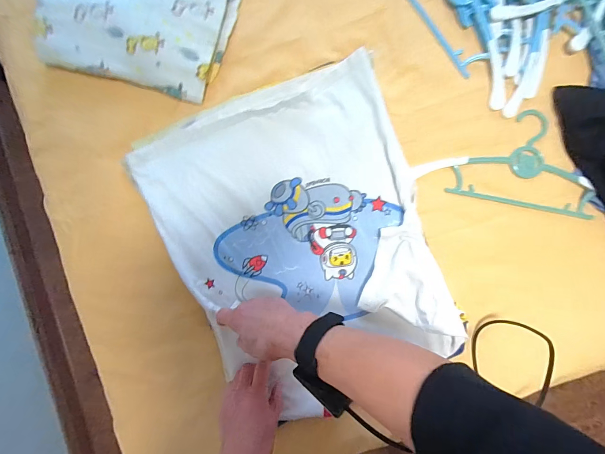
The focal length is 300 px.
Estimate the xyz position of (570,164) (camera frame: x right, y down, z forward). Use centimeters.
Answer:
(44.6, -10.3, 50.1)

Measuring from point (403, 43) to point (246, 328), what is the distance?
0.514 meters

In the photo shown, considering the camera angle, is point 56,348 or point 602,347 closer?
point 602,347

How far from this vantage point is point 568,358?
1.637ft

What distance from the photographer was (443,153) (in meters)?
0.503

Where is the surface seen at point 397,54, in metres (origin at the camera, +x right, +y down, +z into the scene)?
(0.160, -0.291, 0.507)

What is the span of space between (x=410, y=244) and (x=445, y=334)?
13.8 cm

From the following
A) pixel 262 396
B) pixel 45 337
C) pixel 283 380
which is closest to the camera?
pixel 262 396

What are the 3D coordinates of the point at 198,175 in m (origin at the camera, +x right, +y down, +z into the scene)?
(-0.170, -0.083, 0.491)

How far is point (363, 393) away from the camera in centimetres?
26.5

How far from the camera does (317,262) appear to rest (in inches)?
19.41

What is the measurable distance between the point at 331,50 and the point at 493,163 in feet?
1.102

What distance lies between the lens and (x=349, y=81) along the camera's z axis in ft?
1.588

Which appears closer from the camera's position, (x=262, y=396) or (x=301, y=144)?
(x=262, y=396)

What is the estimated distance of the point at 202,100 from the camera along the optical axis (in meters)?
0.520

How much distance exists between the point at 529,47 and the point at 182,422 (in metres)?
0.869

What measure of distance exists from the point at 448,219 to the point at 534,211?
143mm

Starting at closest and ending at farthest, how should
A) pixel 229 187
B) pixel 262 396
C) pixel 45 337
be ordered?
pixel 262 396
pixel 229 187
pixel 45 337

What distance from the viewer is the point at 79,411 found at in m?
1.026

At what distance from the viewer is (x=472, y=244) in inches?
20.27

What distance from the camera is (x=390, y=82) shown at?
506 mm

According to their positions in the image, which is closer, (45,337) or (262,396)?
(262,396)

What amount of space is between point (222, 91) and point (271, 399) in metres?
0.501
